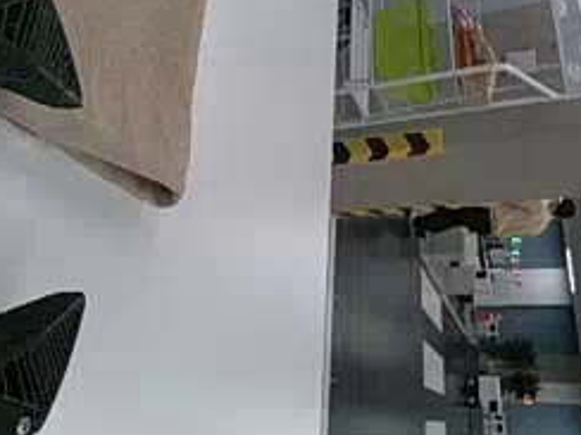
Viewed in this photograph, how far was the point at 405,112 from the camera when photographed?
202.0 centimetres

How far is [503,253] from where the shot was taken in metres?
12.42

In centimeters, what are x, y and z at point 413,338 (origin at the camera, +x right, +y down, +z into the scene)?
(136.5, 135.4, 589.3)

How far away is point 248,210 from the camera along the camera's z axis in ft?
1.66

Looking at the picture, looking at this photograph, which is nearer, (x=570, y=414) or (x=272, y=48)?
(x=272, y=48)

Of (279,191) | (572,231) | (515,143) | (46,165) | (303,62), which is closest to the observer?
(46,165)

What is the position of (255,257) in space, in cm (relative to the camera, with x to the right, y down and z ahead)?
(-3.5, 3.9, 51.2)

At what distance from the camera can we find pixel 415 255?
6.50m

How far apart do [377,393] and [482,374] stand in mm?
9581

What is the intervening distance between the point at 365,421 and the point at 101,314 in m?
3.88

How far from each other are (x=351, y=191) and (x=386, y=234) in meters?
2.25

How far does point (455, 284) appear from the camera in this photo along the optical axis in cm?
840.9

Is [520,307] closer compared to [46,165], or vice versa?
[46,165]

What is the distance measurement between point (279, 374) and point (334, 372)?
2901mm

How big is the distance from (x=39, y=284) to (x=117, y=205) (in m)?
0.08

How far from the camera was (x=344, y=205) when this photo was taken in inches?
123.63

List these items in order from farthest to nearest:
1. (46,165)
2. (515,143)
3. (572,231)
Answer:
(572,231)
(515,143)
(46,165)

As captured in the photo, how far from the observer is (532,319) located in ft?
42.78

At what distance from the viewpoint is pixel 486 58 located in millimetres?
1676

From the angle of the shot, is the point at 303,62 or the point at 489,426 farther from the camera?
the point at 489,426

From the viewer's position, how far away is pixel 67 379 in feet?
0.93

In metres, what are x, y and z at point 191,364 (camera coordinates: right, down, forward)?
(-0.076, 0.113, 0.398)

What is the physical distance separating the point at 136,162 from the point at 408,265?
597.9 cm
